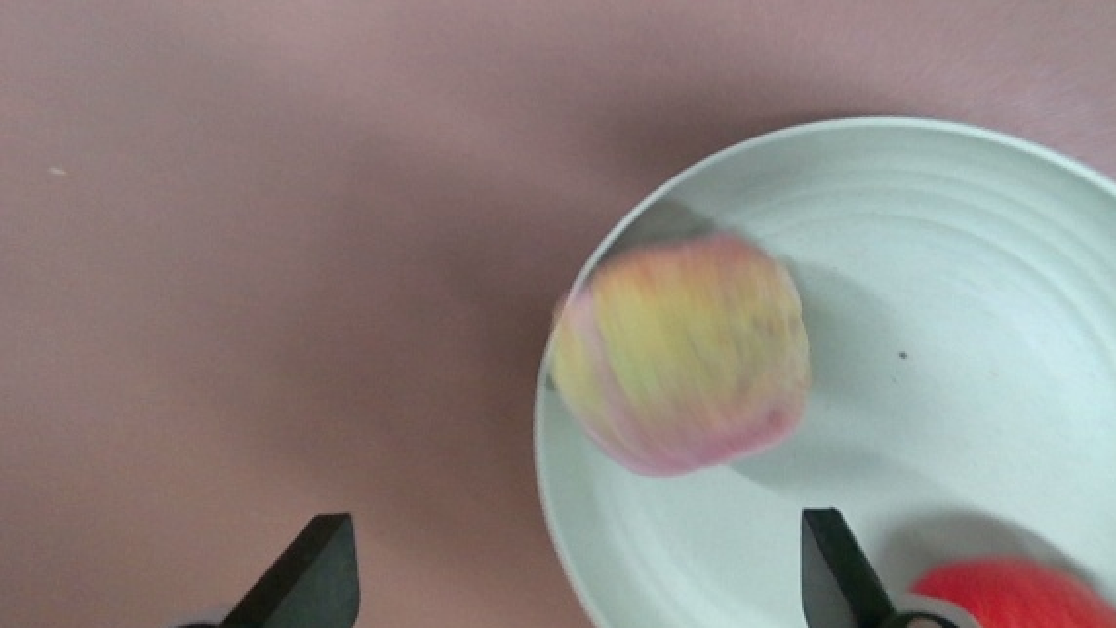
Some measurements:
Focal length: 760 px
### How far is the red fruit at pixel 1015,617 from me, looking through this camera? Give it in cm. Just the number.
19.8

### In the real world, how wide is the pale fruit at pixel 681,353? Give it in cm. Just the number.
8.0

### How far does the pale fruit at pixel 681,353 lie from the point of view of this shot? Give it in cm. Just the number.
21.4

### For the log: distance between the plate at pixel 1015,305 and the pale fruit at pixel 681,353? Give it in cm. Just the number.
10.8

